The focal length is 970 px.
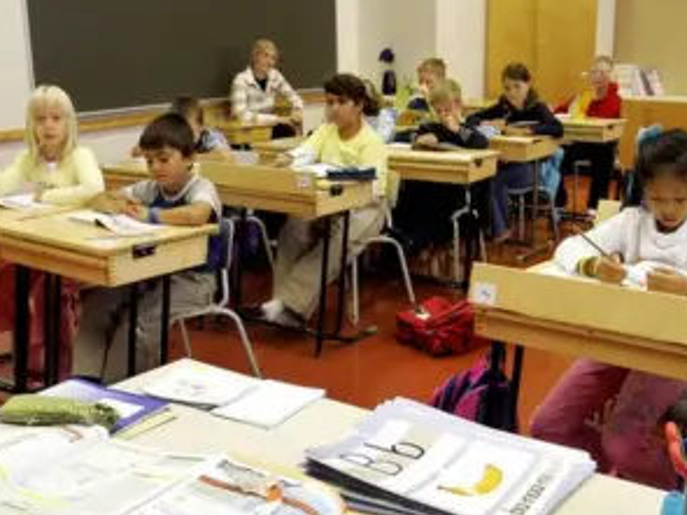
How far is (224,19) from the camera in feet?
24.0

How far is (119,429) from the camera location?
147 centimetres

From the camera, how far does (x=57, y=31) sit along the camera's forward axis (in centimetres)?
610

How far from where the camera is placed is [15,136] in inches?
234

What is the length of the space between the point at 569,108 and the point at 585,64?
663 mm

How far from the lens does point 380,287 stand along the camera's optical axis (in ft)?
17.6

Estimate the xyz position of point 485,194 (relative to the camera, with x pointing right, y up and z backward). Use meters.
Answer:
(0.78, 0.34, -5.33)

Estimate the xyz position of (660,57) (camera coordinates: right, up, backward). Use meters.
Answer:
(2.93, 1.84, -8.99)

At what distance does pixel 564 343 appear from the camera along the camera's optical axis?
7.11ft

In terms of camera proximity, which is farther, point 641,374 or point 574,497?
point 641,374

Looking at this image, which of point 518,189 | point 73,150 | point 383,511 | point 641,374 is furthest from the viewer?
point 518,189

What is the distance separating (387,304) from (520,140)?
125 cm

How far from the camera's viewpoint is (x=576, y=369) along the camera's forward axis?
2.64 m

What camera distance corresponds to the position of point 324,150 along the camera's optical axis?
192 inches

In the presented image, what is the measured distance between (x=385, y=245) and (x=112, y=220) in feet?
8.72

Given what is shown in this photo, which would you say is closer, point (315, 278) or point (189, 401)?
point (189, 401)

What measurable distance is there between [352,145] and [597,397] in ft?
8.19

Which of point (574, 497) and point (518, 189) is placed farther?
point (518, 189)

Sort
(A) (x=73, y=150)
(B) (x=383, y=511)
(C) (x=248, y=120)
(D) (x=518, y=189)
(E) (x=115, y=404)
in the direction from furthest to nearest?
(C) (x=248, y=120) > (D) (x=518, y=189) > (A) (x=73, y=150) > (E) (x=115, y=404) > (B) (x=383, y=511)

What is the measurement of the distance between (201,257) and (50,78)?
3.39m

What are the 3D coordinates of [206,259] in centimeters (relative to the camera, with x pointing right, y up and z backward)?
(-47, -1, -331)

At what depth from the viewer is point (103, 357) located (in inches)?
135

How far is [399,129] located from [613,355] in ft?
14.7
